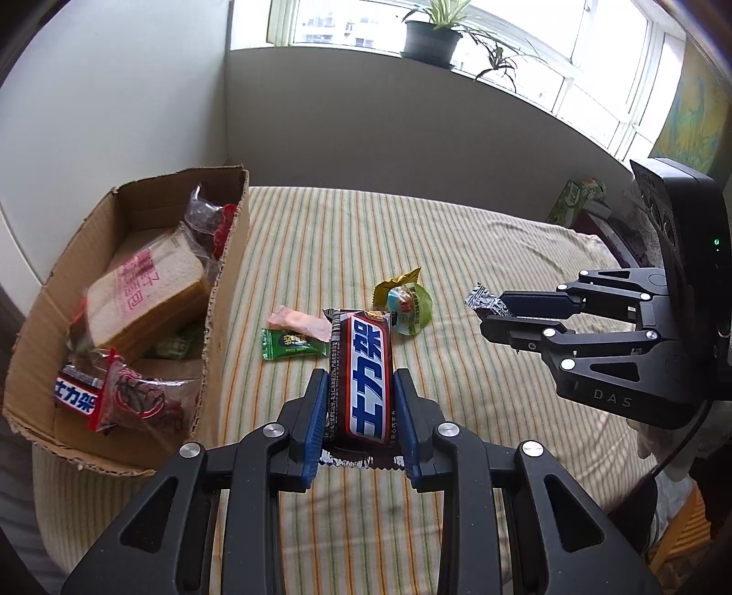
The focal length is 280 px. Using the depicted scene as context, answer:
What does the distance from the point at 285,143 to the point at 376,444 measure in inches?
28.91

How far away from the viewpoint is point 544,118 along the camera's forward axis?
1.855 feet

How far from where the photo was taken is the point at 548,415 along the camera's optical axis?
18.3 cm

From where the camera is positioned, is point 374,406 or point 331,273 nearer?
point 374,406

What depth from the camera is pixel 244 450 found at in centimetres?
6.6

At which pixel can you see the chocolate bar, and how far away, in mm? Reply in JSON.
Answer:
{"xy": [364, 378], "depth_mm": 110}

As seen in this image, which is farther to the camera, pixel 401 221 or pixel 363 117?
pixel 363 117

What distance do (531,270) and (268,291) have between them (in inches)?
11.81

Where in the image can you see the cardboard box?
(227, 298)

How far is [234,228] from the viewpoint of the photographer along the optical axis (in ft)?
0.55

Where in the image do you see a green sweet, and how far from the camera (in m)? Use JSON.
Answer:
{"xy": [293, 343], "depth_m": 0.189}

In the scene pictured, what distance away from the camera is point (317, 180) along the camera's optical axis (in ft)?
2.37

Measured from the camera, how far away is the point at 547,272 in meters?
0.31

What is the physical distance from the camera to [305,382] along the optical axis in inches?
6.88

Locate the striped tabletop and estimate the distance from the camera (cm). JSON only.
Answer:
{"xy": [458, 256], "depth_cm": 28.8}

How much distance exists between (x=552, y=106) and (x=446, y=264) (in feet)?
5.82

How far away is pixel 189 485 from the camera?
0.05 metres

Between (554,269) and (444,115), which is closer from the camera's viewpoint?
(554,269)

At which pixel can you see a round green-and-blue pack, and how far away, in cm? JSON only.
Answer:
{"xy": [410, 307], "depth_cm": 20.9}

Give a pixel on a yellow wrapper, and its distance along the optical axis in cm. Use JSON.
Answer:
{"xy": [396, 282], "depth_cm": 21.5}

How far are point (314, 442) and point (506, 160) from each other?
0.90 m

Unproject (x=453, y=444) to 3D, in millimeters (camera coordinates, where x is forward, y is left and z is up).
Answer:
(70, -26, -39)

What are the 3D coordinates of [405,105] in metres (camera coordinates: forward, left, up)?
(0.571, -0.112, 0.496)
